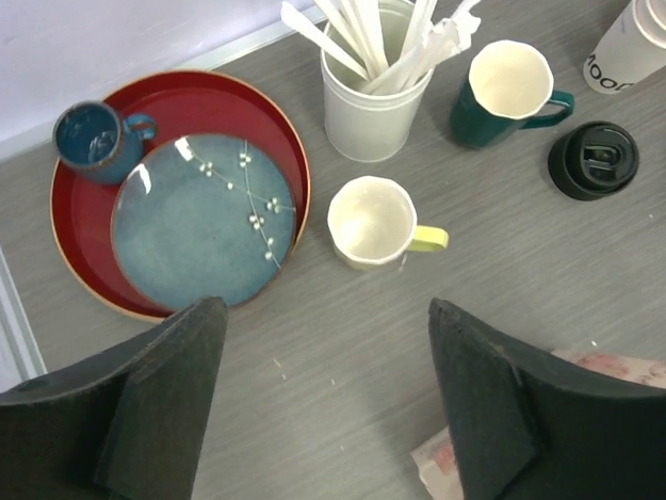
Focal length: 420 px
Which one is more in the foreground, point x=469, y=363 or point x=175, y=305?
Answer:
point x=469, y=363
Can you estimate how far point x=259, y=236 is from point x=320, y=455, in cm? No need to be exact.
Answer:
26 cm
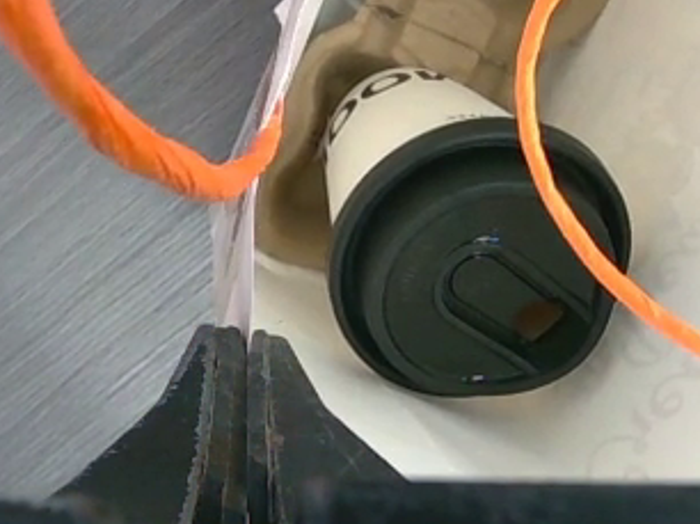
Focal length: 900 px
Which one is more in the foreground, point x=417, y=445 or point x=65, y=415?
Answer:
point x=417, y=445
Can you estimate how far point x=65, y=415 is from point x=85, y=202, in cm? No need to be exact.
Answer:
10 cm
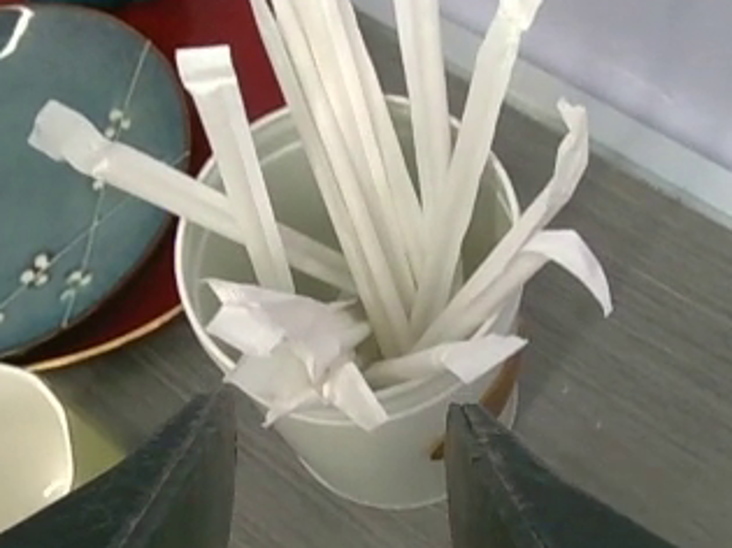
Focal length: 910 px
Which one is more in the foreground, point x=224, y=140 or point x=635, y=491?
Answer:
point x=224, y=140
Can you estimate how far point x=563, y=544 is from point x=635, y=491, in cm? No need to be exact.
Answer:
31 cm
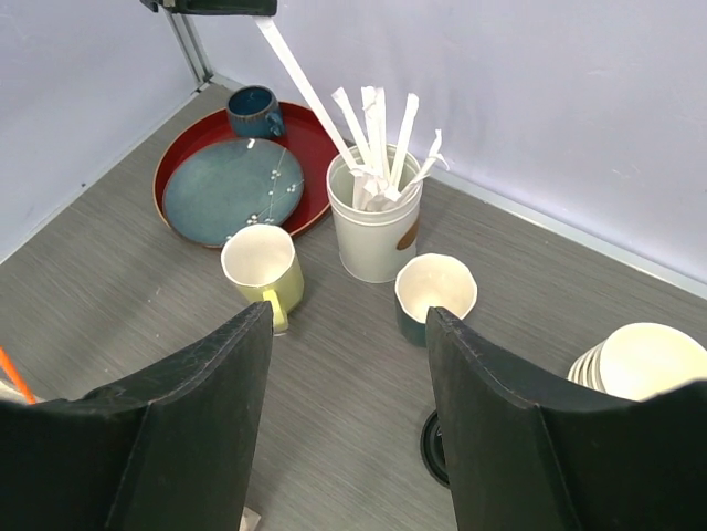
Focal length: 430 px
Which one is more in the foreground, point x=361, y=414 or point x=252, y=47?
Answer:
point x=361, y=414
Can you estimate how far point x=361, y=414 is from point x=170, y=164, in cm? No need to be exact.
Answer:
50 cm
